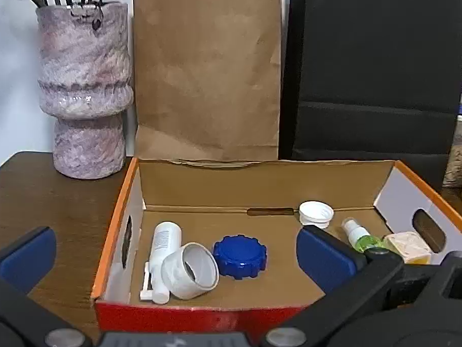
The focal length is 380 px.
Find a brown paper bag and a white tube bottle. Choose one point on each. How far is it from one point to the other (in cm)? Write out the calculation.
Brown paper bag: pixel (205, 45), depth ≈ 49.6 cm
White tube bottle: pixel (166, 241), depth ≈ 34.5 cm
Gap in the image plane ≈ 22.5 cm
Depth gap = 49.6 - 34.5 = 15.1 cm
Straight-line distance = sqrt(gap in the image plane^2 + depth gap^2) = sqrt(22.5^2 + 15.1^2) = 27.1 cm
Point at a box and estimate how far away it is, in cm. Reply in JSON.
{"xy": [214, 200], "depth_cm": 44.3}
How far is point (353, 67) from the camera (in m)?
0.437
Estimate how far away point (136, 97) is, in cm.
54.6
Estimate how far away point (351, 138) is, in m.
0.464
